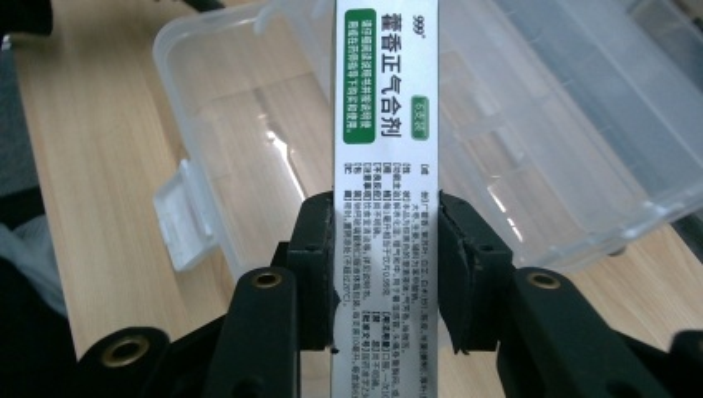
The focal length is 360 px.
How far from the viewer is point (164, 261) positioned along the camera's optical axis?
12.82 inches

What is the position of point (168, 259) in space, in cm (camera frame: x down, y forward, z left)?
(5.5, 32.6, 16.6)

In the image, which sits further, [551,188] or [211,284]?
[551,188]

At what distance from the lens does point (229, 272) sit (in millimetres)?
329

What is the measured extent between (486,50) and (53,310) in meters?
0.59

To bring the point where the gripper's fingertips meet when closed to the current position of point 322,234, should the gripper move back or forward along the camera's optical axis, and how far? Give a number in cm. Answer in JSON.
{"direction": "back", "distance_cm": 3.2}

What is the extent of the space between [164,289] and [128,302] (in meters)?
0.03

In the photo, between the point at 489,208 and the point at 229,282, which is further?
the point at 489,208

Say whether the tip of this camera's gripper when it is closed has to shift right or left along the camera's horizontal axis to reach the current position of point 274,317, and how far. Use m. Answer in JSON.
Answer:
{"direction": "left", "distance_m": 0.022}

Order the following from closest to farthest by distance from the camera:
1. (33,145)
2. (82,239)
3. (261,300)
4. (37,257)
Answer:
(261,300), (82,239), (33,145), (37,257)

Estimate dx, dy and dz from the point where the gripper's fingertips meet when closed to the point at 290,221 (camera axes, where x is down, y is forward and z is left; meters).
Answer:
(0.016, 0.243, 0.068)

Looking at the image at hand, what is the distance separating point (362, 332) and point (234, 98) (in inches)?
14.44

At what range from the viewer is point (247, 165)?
373 millimetres

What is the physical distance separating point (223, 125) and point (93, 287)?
0.19 meters

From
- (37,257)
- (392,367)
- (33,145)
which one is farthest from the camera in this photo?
(37,257)

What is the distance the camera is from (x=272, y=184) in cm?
36.8

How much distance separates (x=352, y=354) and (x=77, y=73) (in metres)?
0.45

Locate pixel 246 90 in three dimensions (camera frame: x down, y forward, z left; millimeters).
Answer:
(-123, 408, 119)

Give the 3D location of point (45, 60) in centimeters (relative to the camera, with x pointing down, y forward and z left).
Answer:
(-14.9, 38.7, 33.0)

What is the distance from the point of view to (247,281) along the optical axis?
0.07 meters

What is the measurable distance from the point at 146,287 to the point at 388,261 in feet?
0.97

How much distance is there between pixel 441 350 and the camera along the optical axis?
32.8cm

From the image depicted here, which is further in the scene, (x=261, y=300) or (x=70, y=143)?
(x=70, y=143)

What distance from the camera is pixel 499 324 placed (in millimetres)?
76

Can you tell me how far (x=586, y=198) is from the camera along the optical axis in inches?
16.42

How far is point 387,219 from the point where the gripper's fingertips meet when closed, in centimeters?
1.8

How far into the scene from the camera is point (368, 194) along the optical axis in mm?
95
